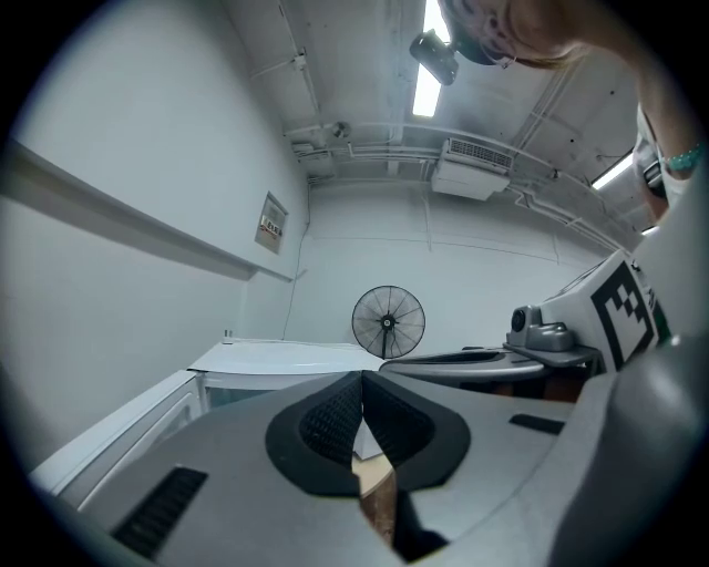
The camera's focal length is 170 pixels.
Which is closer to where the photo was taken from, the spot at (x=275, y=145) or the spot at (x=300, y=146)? Of the spot at (x=275, y=145) and the spot at (x=300, y=146), the camera is closer to the spot at (x=275, y=145).
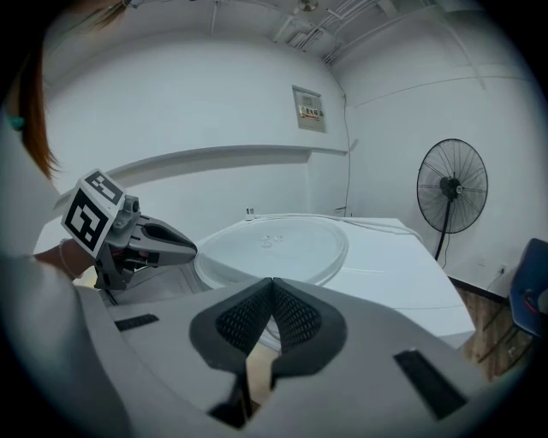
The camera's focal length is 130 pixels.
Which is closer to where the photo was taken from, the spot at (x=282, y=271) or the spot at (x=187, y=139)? Of the spot at (x=282, y=271) and the spot at (x=187, y=139), the camera is closer to the spot at (x=282, y=271).
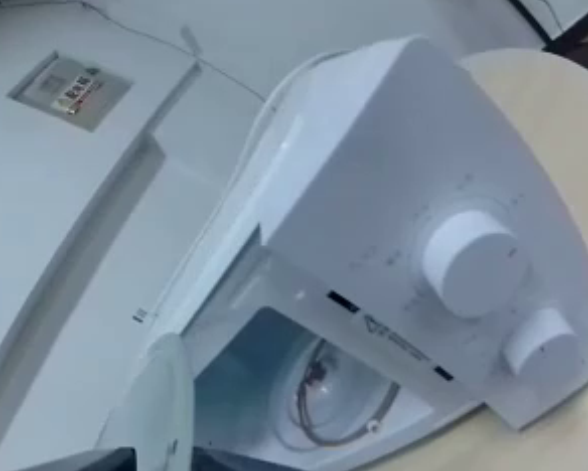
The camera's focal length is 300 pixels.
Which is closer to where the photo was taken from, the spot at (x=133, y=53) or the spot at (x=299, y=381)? Of the spot at (x=133, y=53) and the spot at (x=299, y=381), the camera is closer to the spot at (x=299, y=381).
